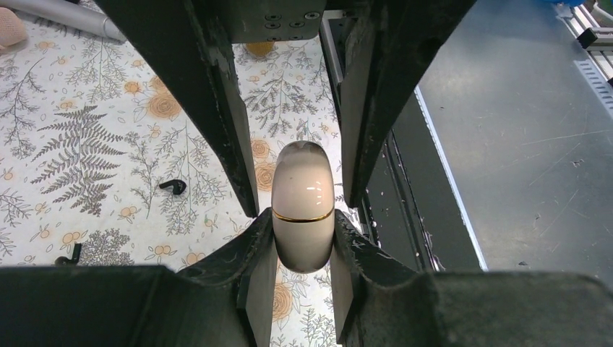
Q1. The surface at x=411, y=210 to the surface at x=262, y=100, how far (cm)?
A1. 25.2 centimetres

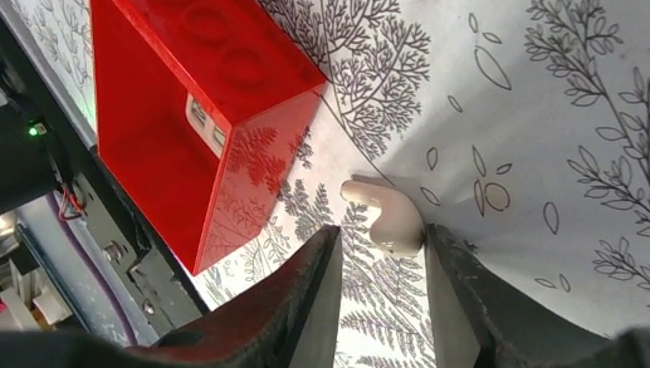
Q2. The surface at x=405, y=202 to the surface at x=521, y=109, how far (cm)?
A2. 4.9 centimetres

